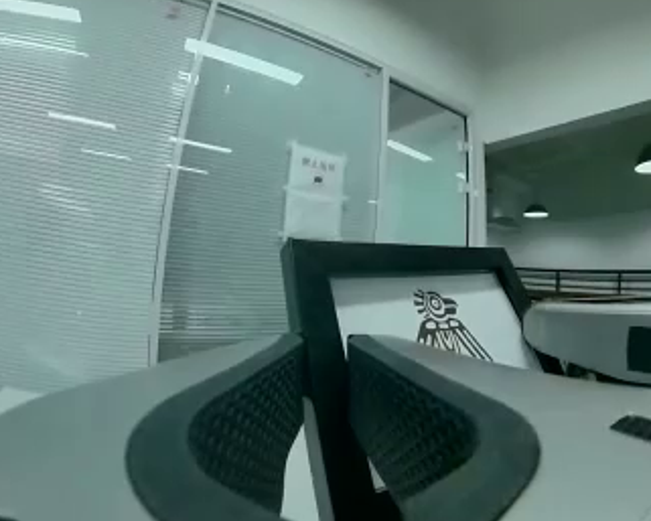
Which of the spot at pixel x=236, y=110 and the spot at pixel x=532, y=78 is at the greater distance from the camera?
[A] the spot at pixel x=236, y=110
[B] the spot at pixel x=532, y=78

[B] the spot at pixel x=532, y=78

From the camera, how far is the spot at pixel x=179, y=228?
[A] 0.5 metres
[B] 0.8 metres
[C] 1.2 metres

[C] 1.2 metres

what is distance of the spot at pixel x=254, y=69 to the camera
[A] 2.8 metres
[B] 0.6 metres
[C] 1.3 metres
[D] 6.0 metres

[C] 1.3 metres

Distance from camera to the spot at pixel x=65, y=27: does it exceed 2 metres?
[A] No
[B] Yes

[A] No

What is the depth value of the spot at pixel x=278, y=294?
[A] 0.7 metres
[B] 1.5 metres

[B] 1.5 metres

